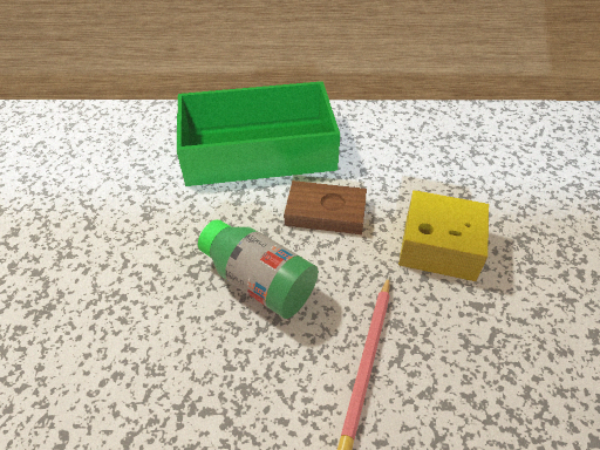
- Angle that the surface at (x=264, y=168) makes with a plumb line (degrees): 0
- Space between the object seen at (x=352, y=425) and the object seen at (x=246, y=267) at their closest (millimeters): 49
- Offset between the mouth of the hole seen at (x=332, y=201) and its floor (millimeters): 4
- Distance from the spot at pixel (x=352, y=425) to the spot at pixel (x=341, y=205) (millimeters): 192
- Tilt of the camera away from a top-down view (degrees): 42
